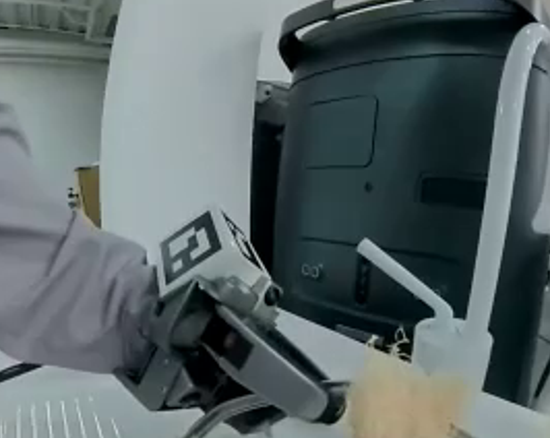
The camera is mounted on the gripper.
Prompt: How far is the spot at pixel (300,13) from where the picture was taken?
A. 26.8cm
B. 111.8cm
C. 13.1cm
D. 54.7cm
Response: D

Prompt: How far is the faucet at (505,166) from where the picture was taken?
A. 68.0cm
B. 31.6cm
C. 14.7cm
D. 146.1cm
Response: C

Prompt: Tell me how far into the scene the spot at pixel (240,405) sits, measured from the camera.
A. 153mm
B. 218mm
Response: B

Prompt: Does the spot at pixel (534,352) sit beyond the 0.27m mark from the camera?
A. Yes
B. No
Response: A

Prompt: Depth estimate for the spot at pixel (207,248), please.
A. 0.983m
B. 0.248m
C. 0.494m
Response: B

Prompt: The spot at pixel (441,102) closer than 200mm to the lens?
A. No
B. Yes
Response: A

